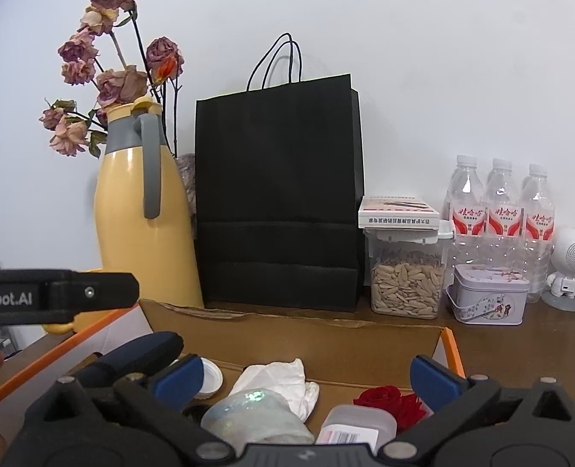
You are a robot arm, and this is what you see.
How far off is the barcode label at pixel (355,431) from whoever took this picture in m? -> 0.137 meters
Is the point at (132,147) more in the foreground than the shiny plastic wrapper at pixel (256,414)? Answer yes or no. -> no
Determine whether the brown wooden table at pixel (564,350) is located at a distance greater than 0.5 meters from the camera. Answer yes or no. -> no
